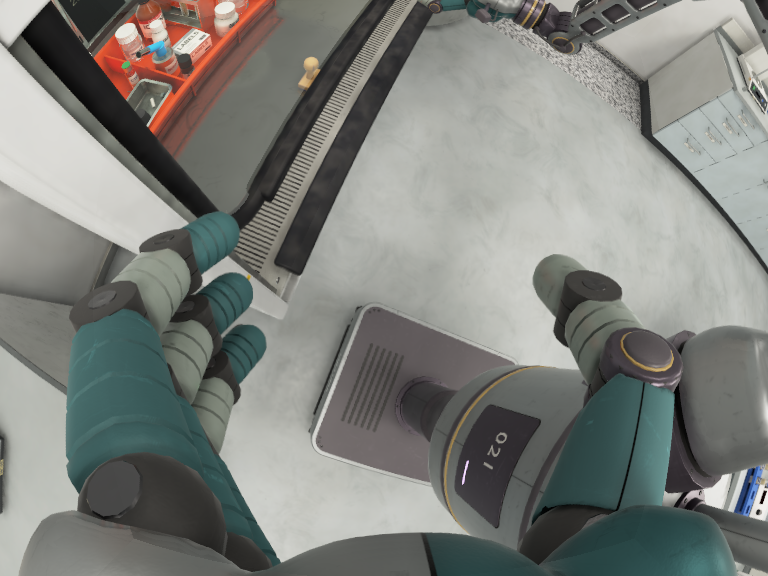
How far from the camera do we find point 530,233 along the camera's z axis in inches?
66.62

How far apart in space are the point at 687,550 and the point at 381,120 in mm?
1764

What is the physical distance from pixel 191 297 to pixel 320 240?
1.315 m

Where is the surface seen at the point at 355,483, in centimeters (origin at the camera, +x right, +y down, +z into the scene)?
(-11.6, 79.7, 136.6)

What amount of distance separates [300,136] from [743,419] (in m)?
0.613

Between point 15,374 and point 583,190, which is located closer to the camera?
point 15,374

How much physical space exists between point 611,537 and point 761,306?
437.0cm

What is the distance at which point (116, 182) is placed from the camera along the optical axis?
176 millimetres

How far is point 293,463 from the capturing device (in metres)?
1.326

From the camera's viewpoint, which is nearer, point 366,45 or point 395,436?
point 366,45

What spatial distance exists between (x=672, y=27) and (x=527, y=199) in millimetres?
1888

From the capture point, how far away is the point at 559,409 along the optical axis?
39.5 centimetres

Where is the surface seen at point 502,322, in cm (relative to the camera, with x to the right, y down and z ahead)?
(53.0, 15.4, 159.6)

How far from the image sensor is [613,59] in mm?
2097

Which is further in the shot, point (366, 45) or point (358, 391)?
point (358, 391)

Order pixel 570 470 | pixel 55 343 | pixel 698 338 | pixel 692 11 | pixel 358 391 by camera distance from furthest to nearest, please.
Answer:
pixel 692 11, pixel 358 391, pixel 55 343, pixel 698 338, pixel 570 470

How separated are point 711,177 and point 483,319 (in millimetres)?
2246

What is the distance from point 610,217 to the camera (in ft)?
6.056

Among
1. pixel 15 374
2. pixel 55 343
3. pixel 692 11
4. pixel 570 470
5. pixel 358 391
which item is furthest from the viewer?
pixel 692 11

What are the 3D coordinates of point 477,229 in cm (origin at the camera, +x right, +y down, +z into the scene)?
(42.3, -26.5, 162.7)

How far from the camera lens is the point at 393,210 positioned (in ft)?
5.085

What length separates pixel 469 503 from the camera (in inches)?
17.76

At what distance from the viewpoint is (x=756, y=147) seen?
4.661ft
